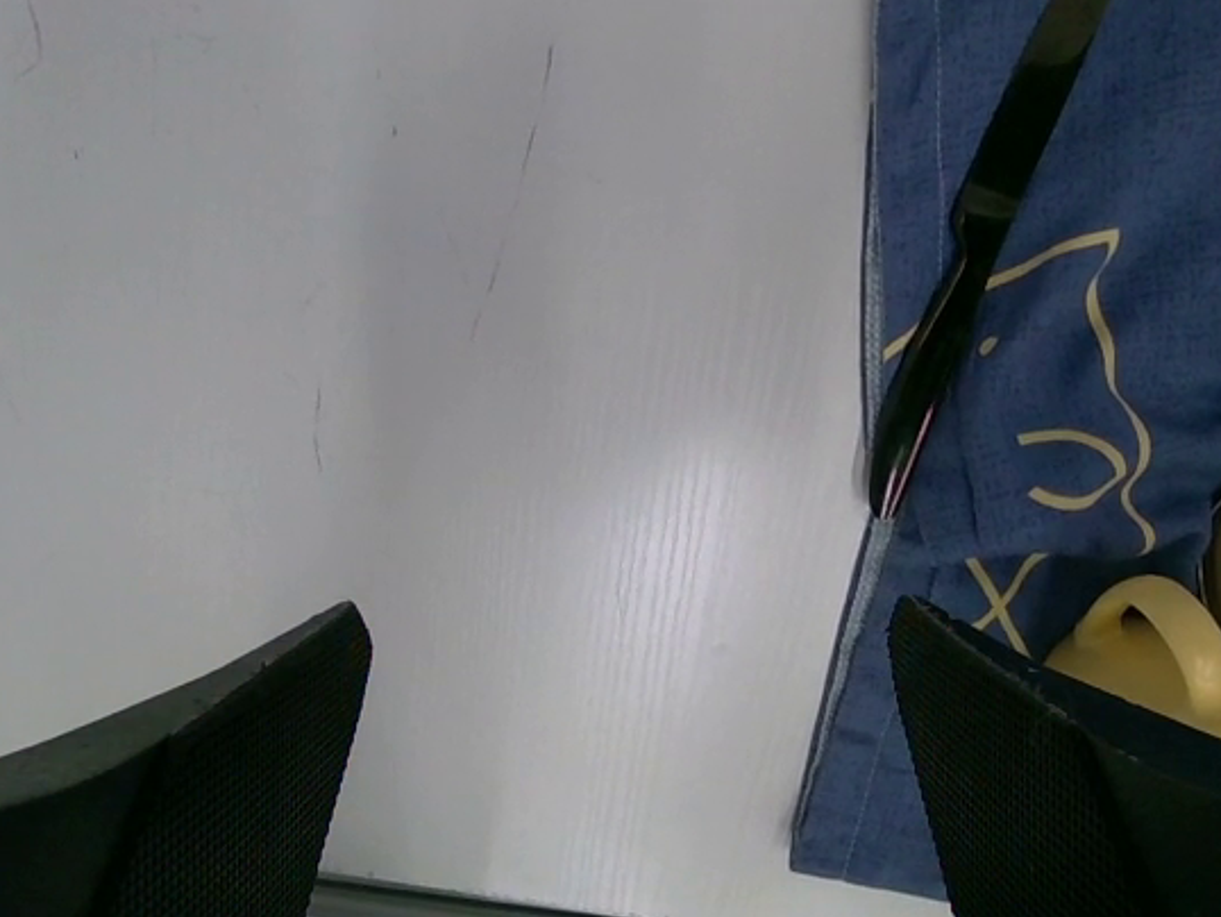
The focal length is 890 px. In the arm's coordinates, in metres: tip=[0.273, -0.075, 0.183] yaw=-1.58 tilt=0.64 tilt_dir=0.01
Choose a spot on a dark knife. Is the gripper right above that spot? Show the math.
Dark knife: pixel (1024, 119)
Where the gripper would land: (638, 448)
Error right in the picture ≈ 0.119 m
Error up in the picture ≈ 0.104 m
Picture right, in the arm's axes = (cos(yaw), sin(yaw)) = (cos(-1.58), sin(-1.58)) = (-0.009, -1.000)
Picture up, in the arm's axes = (-sin(yaw), cos(yaw)) = (1.000, -0.009)
Move = error right * picture right + error up * picture up = 0.119 * (-0.009, -1.000) + 0.104 * (1.000, -0.009) = (0.103, -0.120) m
New position = tip + move = (0.273, -0.075) + (0.103, -0.120) = (0.376, -0.195) m
Distance to move = sqrt(0.103^2 + (-0.120)^2) = 0.158 m
Lined up (within 0.02 m)? 0.158 >= 0.02, so no
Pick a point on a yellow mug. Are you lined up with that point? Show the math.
Yellow mug: pixel (1160, 657)
Where the gripper would land: (638, 448)
Error right in the picture ≈ 0.158 m
Error up in the picture ≈ -0.055 m
Picture right, in the arm's axes = (cos(yaw), sin(yaw)) = (cos(-1.58), sin(-1.58)) = (-0.009, -1.000)
Picture up, in the arm's axes = (-sin(yaw), cos(yaw)) = (1.000, -0.009)
Move = error right * picture right + error up * picture up = 0.158 * (-0.009, -1.000) + (-0.055) * (1.000, -0.009) = (-0.056, -0.158) m
New position = tip + move = (0.273, -0.075) + (-0.056, -0.158) = (0.217, -0.233) m
Distance to move = sqrt((-0.056)^2 + (-0.158)^2) = 0.168 m
Lined up (within 0.02 m)? 0.168 >= 0.02, so no
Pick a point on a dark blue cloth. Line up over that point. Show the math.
Dark blue cloth: pixel (1106, 411)
Where the gripper would land: (638, 448)
Error right in the picture ≈ 0.152 m
Error up in the picture ≈ 0.014 m
Picture right, in the arm's axes = (cos(yaw), sin(yaw)) = (cos(-1.58), sin(-1.58)) = (-0.009, -1.000)
Picture up, in the arm's axes = (-sin(yaw), cos(yaw)) = (1.000, -0.009)
Move = error right * picture right + error up * picture up = 0.152 * (-0.009, -1.000) + 0.014 * (1.000, -0.009) = (0.013, -0.152) m
New position = tip + move = (0.273, -0.075) + (0.013, -0.152) = (0.286, -0.227) m
Distance to move = sqrt(0.013^2 + (-0.152)^2) = 0.153 m
Lined up already (within 0.02 m)? 0.153 >= 0.02, so no
